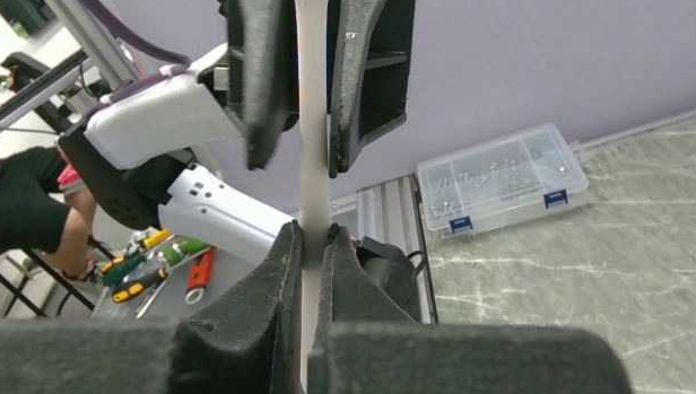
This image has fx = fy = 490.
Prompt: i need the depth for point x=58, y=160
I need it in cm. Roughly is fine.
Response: Around 182 cm.

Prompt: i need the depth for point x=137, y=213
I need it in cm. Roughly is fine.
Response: Around 47 cm.

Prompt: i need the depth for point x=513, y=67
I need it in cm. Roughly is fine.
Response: Around 66 cm.

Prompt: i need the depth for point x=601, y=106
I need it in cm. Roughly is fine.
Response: Around 70 cm.

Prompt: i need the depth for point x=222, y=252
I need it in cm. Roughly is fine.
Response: Around 83 cm.

